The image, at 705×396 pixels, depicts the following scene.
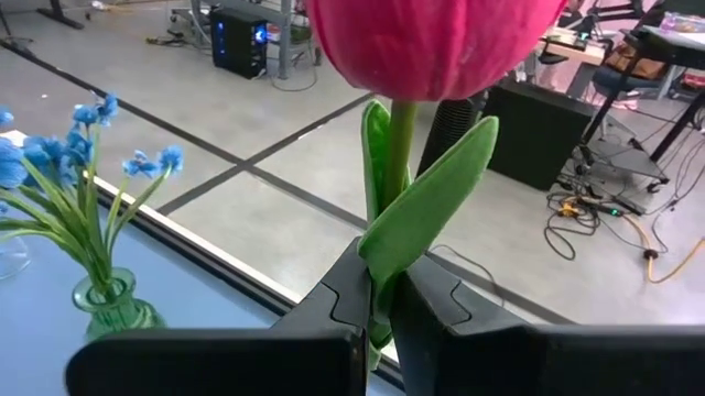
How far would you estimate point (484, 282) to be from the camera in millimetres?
1735

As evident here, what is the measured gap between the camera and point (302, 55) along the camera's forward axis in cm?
379.4

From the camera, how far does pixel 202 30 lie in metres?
3.524

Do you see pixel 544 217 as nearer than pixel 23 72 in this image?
Yes

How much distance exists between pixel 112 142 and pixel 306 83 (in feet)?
5.624

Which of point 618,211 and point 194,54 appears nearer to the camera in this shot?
point 618,211

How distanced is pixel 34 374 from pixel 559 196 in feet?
8.870

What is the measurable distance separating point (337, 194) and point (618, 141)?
260.8 cm

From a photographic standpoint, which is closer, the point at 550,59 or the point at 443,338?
the point at 443,338

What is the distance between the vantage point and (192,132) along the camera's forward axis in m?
2.398

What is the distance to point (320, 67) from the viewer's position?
12.119 feet

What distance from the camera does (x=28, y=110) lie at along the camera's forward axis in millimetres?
2316

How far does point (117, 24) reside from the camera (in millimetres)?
3891

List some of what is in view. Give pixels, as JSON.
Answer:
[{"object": "red tulip", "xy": [435, 45]}]

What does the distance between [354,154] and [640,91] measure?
8.626 feet

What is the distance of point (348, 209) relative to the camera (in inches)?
78.29

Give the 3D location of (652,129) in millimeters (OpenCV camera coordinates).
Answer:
(2895, -618, 3378)

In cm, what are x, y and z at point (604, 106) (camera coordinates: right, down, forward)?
(190.3, -65.8, 264.7)
